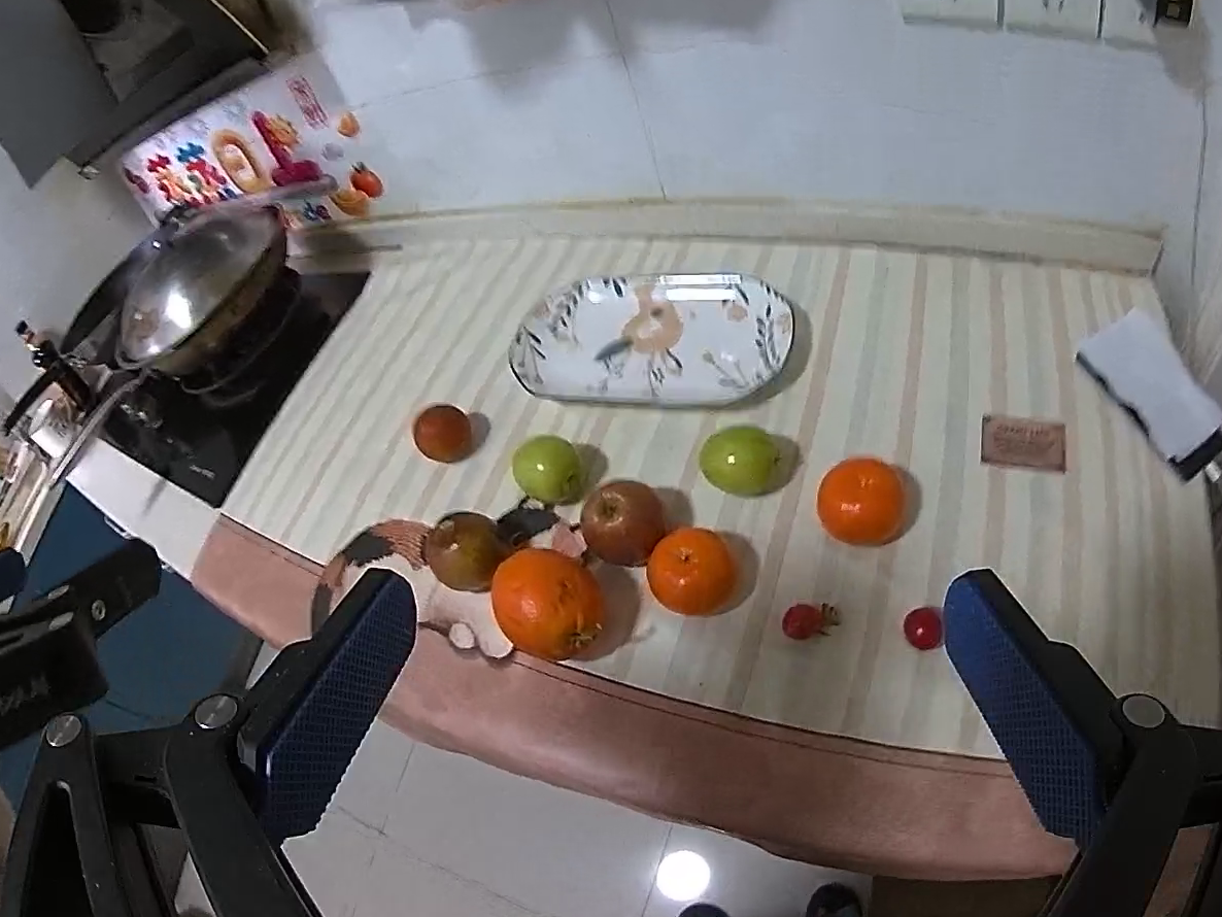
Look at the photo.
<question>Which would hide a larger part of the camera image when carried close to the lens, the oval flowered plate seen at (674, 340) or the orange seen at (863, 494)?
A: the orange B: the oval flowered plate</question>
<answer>B</answer>
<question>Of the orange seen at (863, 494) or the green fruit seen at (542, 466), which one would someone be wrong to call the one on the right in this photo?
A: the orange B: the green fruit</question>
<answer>B</answer>
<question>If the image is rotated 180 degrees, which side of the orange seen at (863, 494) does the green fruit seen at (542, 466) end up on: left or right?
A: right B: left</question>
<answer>A</answer>
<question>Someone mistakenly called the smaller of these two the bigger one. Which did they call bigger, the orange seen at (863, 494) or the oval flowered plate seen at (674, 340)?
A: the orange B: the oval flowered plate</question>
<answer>A</answer>
